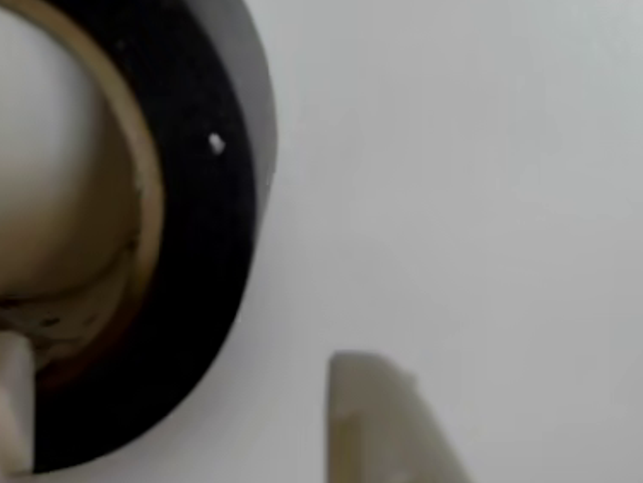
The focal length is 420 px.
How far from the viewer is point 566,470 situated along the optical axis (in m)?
0.146

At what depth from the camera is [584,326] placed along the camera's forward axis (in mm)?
138

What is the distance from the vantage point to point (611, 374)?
141mm

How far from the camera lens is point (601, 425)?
14.4cm

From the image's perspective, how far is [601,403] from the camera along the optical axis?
14.3cm

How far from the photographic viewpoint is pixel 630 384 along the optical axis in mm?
143

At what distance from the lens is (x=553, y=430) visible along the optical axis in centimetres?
14.3

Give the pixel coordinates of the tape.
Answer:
(209, 81)

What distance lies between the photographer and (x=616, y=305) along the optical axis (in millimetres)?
138
